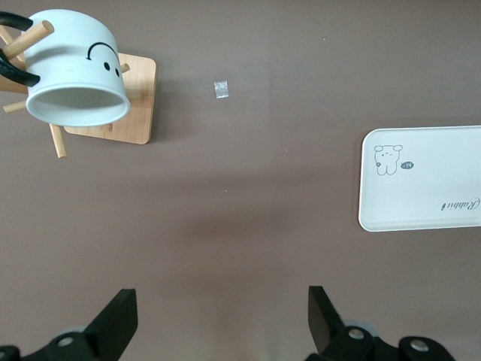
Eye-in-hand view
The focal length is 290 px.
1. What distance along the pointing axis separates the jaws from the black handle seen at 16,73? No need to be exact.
10 centimeters
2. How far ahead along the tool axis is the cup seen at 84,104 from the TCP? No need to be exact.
18 centimeters
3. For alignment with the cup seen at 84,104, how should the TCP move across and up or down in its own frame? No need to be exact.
17 centimeters left / 14 centimeters up
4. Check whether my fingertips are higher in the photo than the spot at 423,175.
No
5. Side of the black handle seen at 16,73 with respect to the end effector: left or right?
Left
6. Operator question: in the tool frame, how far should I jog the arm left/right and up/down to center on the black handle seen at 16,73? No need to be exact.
18 centimeters left / 15 centimeters up
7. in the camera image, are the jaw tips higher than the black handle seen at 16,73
No
